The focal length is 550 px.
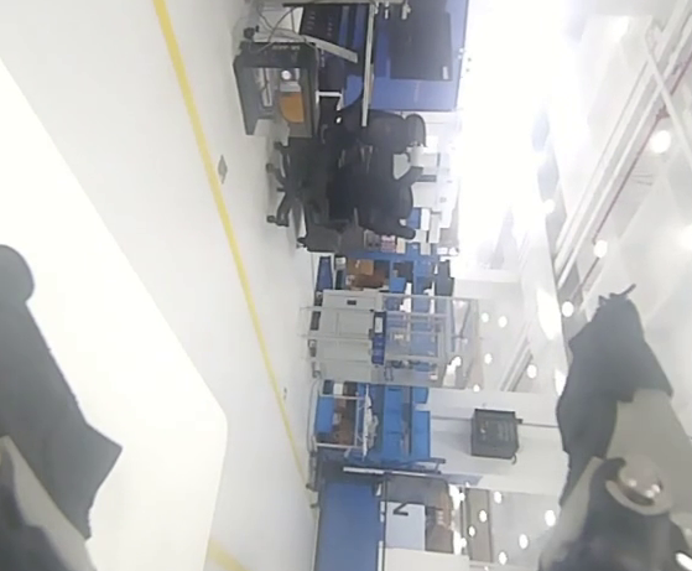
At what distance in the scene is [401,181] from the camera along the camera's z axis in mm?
4124

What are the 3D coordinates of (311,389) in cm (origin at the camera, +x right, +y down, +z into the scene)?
(-42.1, 120.6, 633.5)

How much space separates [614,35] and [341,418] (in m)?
5.479

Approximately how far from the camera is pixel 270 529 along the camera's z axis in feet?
15.146

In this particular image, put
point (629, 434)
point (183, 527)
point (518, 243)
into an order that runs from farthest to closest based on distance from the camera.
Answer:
1. point (518, 243)
2. point (183, 527)
3. point (629, 434)

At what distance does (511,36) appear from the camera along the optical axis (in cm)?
587.2

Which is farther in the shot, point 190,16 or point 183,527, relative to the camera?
point 190,16

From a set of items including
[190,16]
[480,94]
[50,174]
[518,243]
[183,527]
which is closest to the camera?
[50,174]

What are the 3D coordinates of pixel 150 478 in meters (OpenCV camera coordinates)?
(-0.226, 0.222, 0.622)

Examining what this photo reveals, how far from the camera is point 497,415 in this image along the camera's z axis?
647.7cm

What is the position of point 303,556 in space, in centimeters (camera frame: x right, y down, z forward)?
(-49.5, 305.9, 618.6)

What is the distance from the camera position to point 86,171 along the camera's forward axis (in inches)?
64.26

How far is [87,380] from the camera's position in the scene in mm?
479

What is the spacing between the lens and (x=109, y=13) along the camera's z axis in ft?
5.654

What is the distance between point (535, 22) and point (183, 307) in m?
5.159

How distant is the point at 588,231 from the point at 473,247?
1505 millimetres

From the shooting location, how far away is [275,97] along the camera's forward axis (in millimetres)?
3289

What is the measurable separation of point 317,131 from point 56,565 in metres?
3.990

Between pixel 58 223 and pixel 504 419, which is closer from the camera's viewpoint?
pixel 58 223

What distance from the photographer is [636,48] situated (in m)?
6.462

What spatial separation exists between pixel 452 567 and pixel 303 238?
4.225 m

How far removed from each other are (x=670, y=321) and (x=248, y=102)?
5485 mm

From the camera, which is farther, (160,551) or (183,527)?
(183,527)
